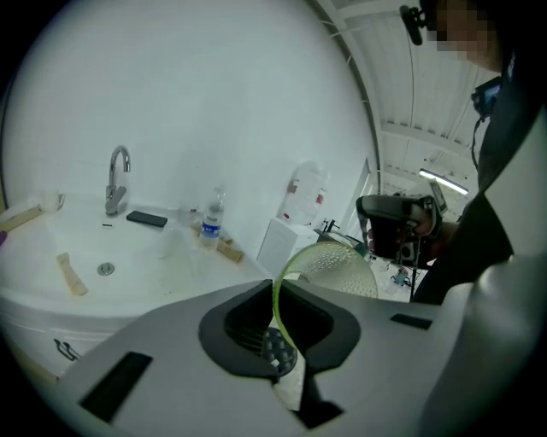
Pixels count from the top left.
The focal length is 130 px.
Comparing how far the surface at column 163, row 163 and the surface at column 291, row 128 are from the camera, the nearer is the surface at column 163, row 163.
In this photo, of the surface at column 346, row 129 and the surface at column 164, row 183, the one closer to the camera is the surface at column 164, row 183.
The camera sees the surface at column 229, row 189 at a depth of 67.5 centimeters.
Between the surface at column 225, row 123 and the surface at column 338, row 177, the greater distance from the camera belongs to the surface at column 338, row 177.
